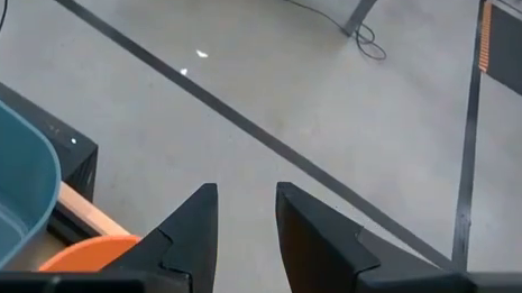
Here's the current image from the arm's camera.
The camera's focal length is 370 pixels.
Operator: What's the fingertip-to-target distance if the target is the orange bin located at (85, 256)? [inches] Write numbers in words.
Robot: Five inches.
